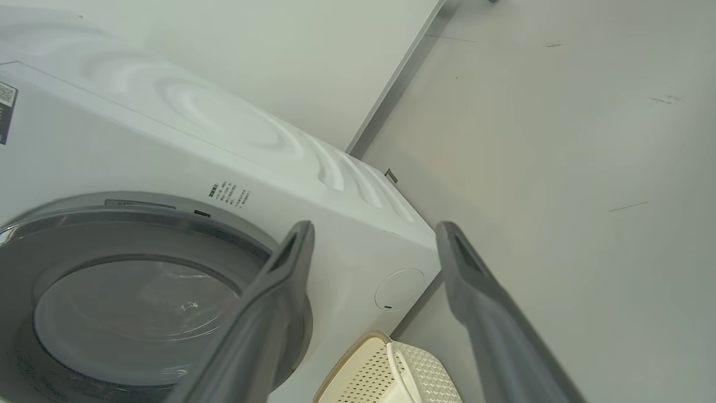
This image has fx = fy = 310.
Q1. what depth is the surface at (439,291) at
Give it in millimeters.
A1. 617 mm

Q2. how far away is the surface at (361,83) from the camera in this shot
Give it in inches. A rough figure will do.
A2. 39 in

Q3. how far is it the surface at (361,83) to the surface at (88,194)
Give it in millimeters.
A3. 798 mm

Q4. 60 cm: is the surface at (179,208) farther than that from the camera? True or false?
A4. false

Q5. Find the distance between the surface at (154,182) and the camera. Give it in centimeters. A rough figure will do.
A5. 38 cm

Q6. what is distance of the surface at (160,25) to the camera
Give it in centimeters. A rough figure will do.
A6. 77 cm

